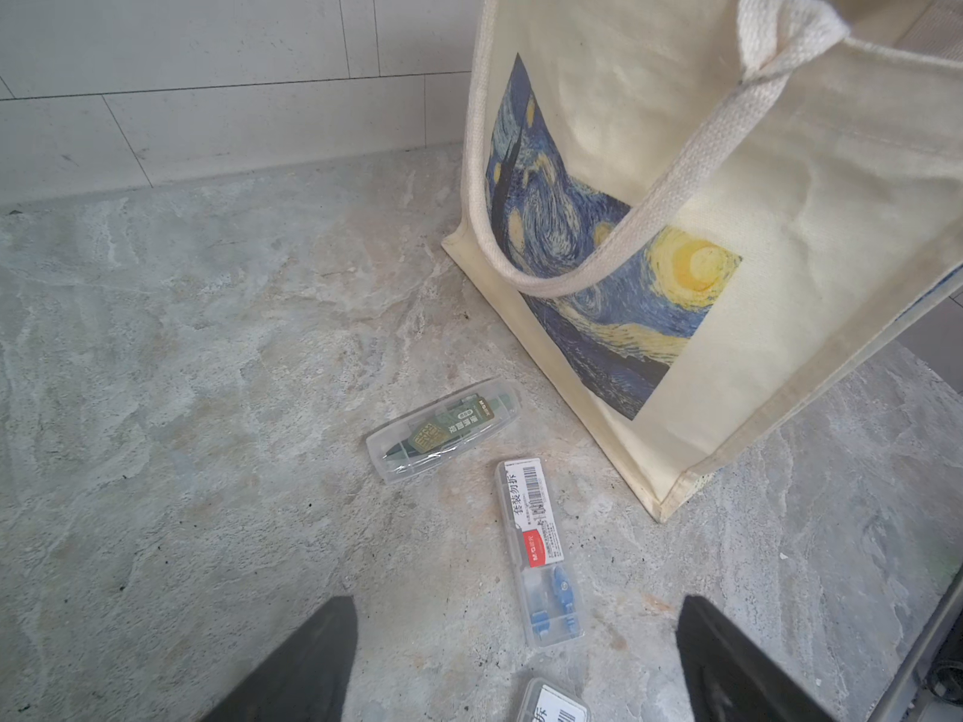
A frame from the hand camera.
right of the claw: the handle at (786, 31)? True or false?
true

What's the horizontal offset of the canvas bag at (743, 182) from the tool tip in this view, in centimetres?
9.8 centimetres to the right

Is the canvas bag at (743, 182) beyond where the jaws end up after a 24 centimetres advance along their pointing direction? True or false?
false

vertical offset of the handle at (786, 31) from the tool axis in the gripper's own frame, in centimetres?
12.2 centimetres up

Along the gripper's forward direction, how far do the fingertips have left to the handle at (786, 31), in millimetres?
approximately 96 millimetres

